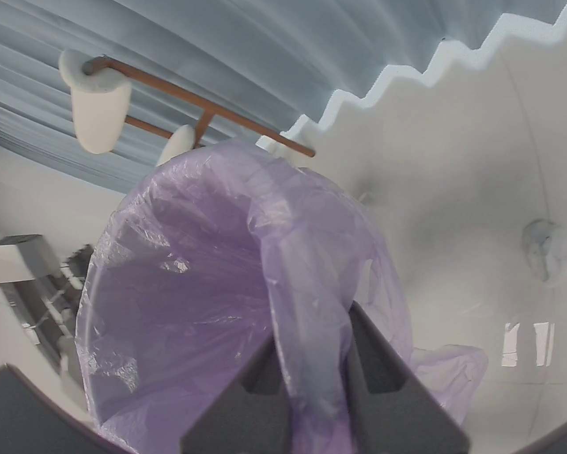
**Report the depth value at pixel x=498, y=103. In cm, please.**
29.8 centimetres

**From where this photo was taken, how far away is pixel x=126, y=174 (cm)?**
188.1 centimetres

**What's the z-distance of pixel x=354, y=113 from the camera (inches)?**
24.9 inches

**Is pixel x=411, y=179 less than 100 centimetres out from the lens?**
yes

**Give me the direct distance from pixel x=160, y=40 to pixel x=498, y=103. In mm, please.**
899 millimetres

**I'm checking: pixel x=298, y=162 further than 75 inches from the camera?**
no

